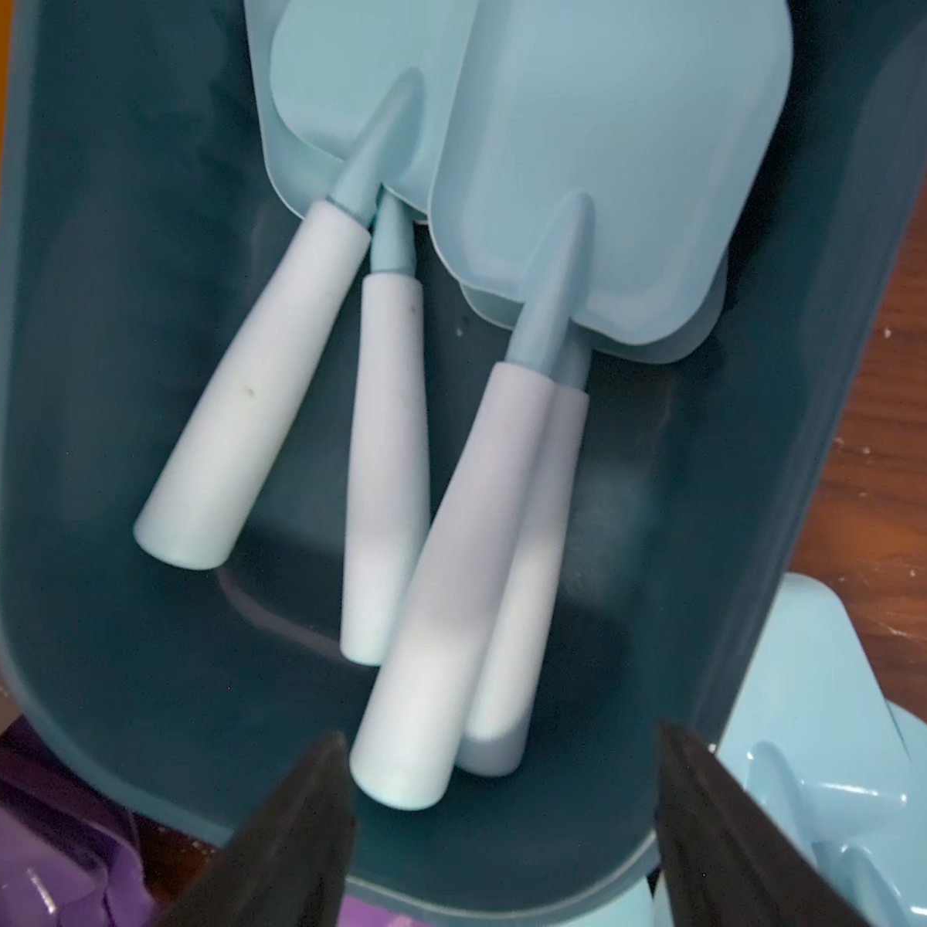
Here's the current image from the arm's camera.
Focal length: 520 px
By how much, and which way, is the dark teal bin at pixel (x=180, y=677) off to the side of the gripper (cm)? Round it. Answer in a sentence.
Lining my fingers up with the dark teal bin takes a sideways move of 9 centimeters left.
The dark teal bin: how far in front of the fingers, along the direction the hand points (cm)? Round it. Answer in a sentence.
Along the gripper's pointing direction, the dark teal bin lies ahead of the fingertips by 5 centimeters.
